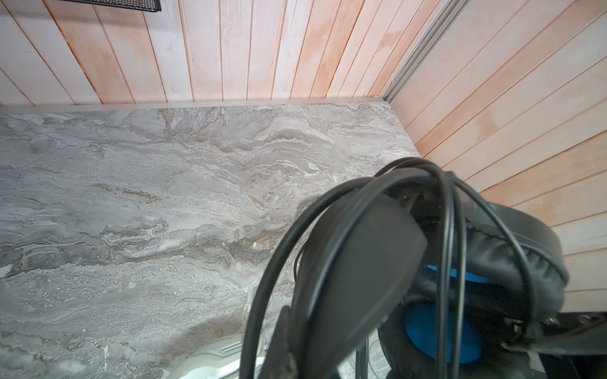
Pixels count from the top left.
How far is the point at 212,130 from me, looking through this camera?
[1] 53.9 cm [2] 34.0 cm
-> 1
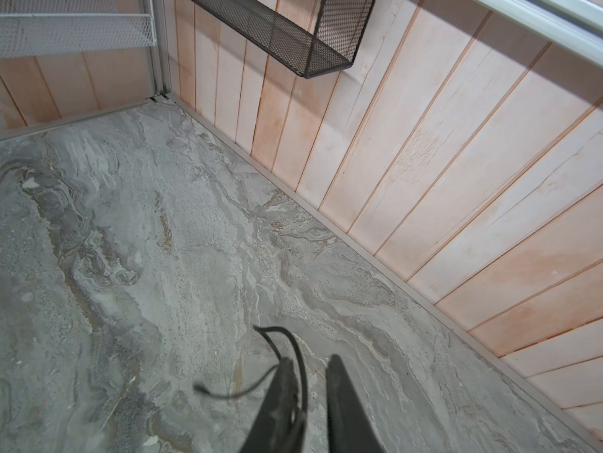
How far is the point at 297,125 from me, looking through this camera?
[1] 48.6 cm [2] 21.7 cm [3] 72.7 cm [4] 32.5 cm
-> 1
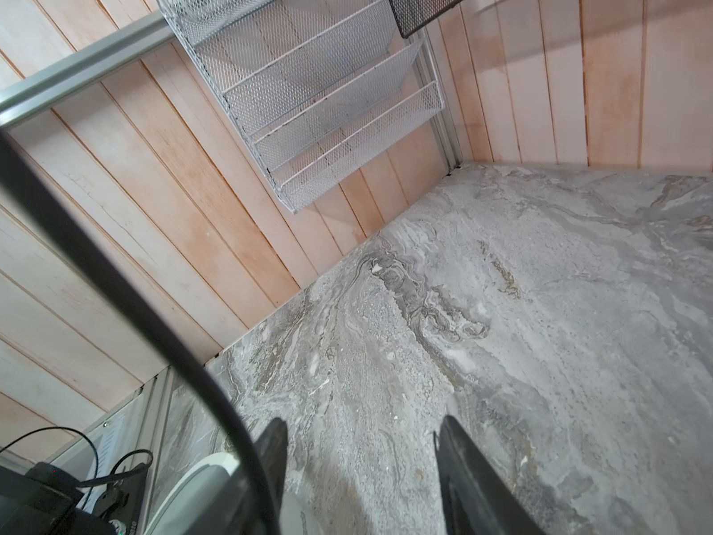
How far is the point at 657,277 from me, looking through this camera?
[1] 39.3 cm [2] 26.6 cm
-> 2
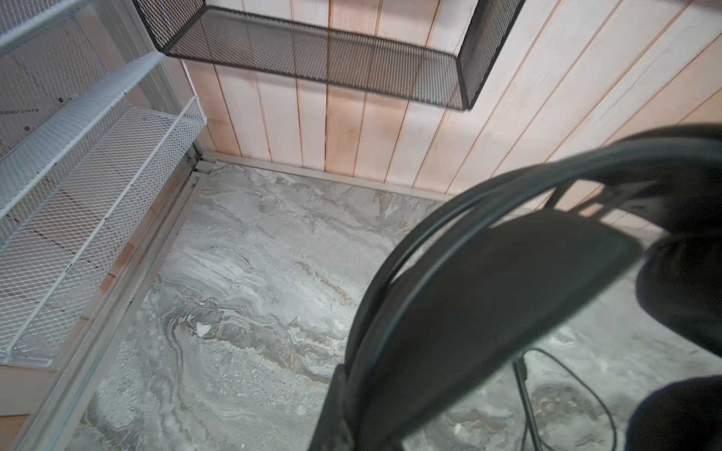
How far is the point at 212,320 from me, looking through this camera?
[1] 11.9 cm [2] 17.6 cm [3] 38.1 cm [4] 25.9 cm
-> 3
